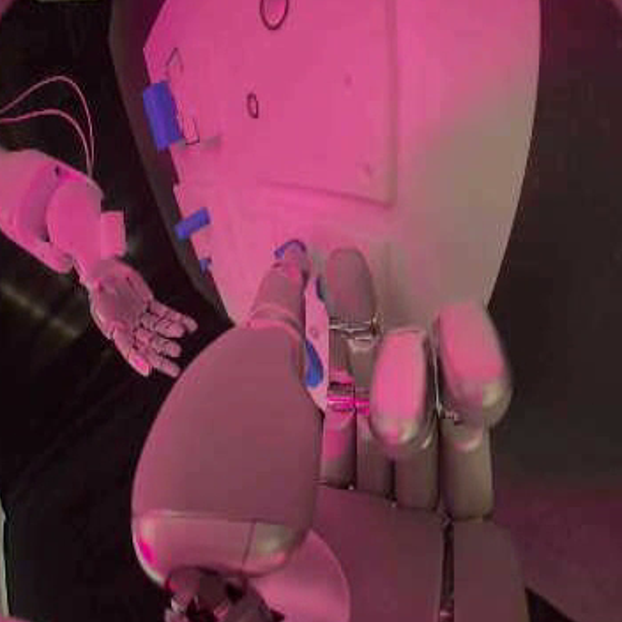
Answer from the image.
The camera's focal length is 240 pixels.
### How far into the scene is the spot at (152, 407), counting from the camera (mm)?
692 millimeters

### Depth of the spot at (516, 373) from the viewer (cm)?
8.8 centimeters

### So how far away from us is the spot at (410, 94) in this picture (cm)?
7.2 centimeters

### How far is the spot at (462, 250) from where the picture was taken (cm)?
8.7 centimeters

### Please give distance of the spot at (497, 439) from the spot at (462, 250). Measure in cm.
10.3 centimeters

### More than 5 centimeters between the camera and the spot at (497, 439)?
Yes

